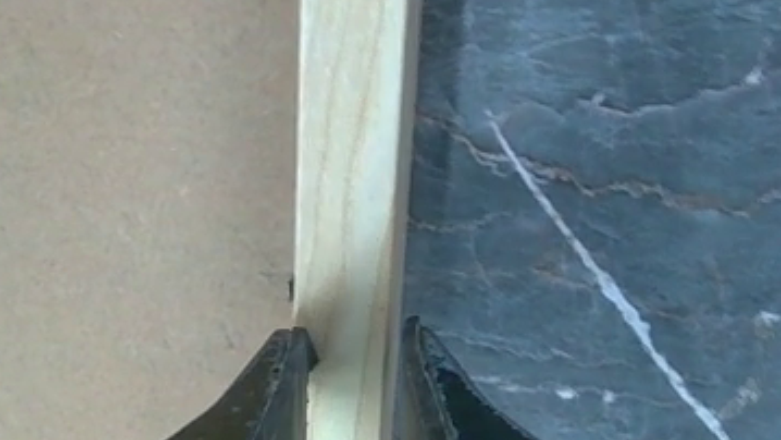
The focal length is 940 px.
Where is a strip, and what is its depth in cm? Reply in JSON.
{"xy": [344, 57], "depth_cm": 13.9}
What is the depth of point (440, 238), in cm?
15.6
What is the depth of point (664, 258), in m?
0.15
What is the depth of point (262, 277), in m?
0.16
